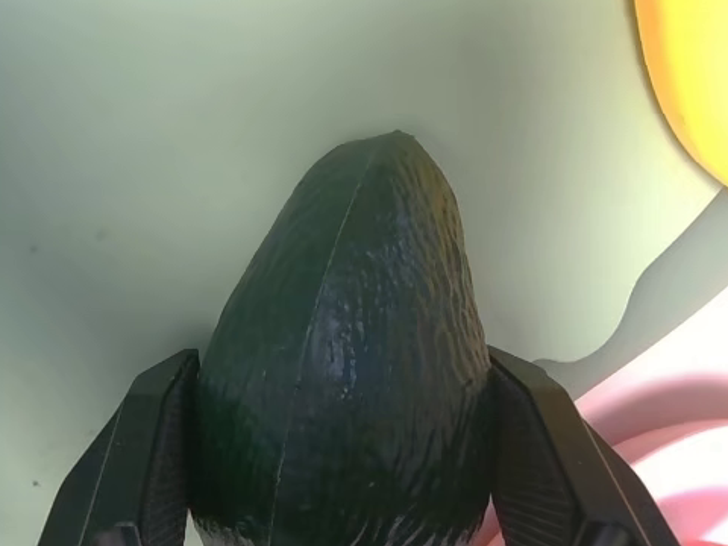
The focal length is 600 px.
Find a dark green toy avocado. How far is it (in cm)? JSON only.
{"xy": [342, 461], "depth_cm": 9.1}
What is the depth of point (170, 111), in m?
0.115
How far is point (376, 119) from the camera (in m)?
0.130
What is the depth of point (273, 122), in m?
0.123
